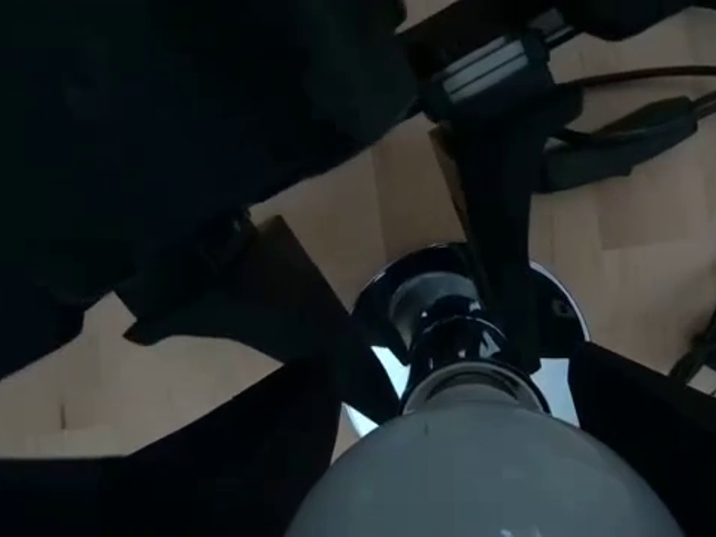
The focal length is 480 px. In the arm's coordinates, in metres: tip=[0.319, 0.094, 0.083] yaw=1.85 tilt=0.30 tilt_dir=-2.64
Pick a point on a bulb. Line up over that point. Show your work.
Bulb: at (482, 478)
Going straight down, the gripper lands at: (455, 352)
Gap right in the picture ≈ 0.002 m
Gap up in the picture ≈ -0.002 m
Picture right, in the arm's axes = (cos(yaw), sin(yaw)) = (cos(1.85), sin(1.85)) = (-0.276, 0.961)
Picture up, in the arm's axes = (-sin(yaw), cos(yaw)) = (-0.961, -0.276)
Move = gap right * picture right + gap up * picture up = 0.002 * (-0.276, 0.961) + (-0.002) * (-0.961, -0.276) = (0.001, 0.002) m
Goal = tip + move = (0.319, 0.094) + (0.001, 0.002) = (0.320, 0.096) m
Distance to move = sqrt(0.001^2 + 0.002^2) = 0.002 m
Lined up before moving (within 0.02 m)? 0.002 < 0.02, so yes
